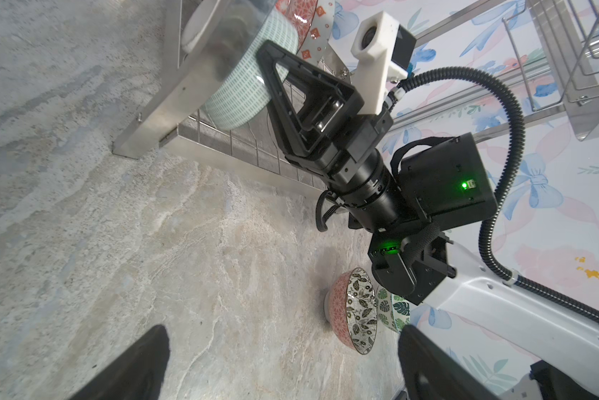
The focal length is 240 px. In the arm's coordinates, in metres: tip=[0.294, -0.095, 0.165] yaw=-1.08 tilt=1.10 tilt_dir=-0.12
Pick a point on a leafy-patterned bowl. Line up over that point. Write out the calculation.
Leafy-patterned bowl: at (345, 312)
Going straight down, the gripper lands at: (135, 317)
Error right in the picture ≈ 0.250 m
Error up in the picture ≈ -0.007 m, after correcting for the viewing angle (in raw pixels, the point is above the landing spot)
Picture right, in the arm's axes = (cos(yaw), sin(yaw)) = (cos(-1.08), sin(-1.08)) = (0.471, -0.882)
Picture up, in the arm's axes = (-sin(yaw), cos(yaw)) = (0.882, 0.471)
Move = error right × picture right + error up × picture up = 0.250 × (0.471, -0.882) + (-0.007) × (0.882, 0.471) = (0.112, -0.224) m
Goal = tip + move = (0.294, -0.095) + (0.112, -0.224) = (0.406, -0.319) m
Distance to move = √(0.112² + (-0.224)²) = 0.250 m
Already lined up (within 0.02 m)? 0.250 ≥ 0.02, so no
